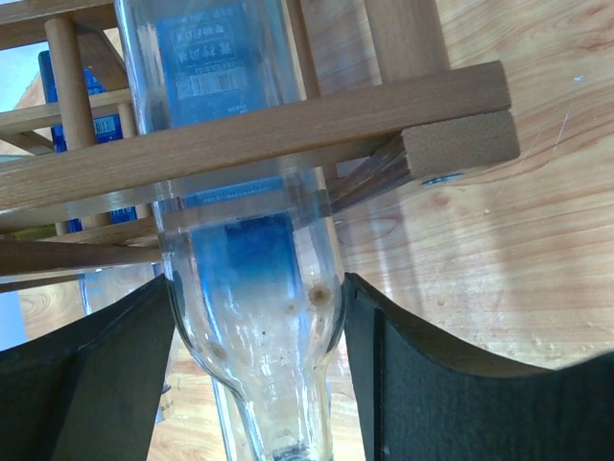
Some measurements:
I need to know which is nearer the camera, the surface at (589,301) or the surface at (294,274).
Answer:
the surface at (294,274)
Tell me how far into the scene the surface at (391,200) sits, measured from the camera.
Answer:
10.2 inches
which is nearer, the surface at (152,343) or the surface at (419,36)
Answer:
the surface at (419,36)
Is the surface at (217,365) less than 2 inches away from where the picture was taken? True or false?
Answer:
false
